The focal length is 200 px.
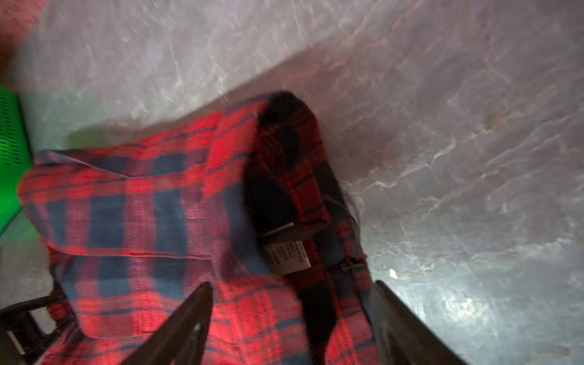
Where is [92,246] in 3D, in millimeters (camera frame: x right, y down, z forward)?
(-167, 55, 175)

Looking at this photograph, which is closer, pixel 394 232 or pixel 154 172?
pixel 394 232

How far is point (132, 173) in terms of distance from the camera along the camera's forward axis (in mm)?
165

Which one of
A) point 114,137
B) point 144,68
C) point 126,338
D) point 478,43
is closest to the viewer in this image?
point 478,43

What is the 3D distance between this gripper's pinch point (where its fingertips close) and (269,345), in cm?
2.6

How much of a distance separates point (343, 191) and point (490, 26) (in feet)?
0.38

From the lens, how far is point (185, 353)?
0.08 metres

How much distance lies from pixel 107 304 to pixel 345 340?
0.20 m

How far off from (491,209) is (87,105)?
43.4 cm

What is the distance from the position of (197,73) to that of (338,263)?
0.20m

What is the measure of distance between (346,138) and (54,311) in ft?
1.24

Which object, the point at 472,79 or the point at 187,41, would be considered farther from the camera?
the point at 187,41

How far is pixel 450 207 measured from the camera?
11.8 centimetres

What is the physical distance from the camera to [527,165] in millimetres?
105

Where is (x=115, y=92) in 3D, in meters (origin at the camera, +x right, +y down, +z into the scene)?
(-0.212, -0.098, 0.251)

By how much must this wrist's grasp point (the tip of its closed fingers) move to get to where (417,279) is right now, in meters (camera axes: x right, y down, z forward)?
(0.081, 0.009, 0.032)

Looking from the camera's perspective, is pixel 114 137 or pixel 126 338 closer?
pixel 126 338

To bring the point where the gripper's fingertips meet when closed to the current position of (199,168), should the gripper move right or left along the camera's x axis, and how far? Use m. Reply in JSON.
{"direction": "left", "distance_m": 0.057}

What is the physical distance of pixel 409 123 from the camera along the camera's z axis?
12.5cm

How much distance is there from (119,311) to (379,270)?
0.681 feet

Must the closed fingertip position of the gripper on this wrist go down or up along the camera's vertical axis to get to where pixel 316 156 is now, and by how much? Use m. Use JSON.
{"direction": "up", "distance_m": 0.064}

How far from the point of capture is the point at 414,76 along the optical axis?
12.3 cm

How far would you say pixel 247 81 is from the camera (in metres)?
0.17

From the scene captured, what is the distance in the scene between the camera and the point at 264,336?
0.10 m

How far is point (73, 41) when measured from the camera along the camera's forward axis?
0.947ft

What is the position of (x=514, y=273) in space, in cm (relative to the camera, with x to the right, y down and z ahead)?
(11.9, 4.7, 10.8)

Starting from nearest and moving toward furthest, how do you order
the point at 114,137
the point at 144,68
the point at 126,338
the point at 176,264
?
the point at 176,264 → the point at 126,338 → the point at 144,68 → the point at 114,137
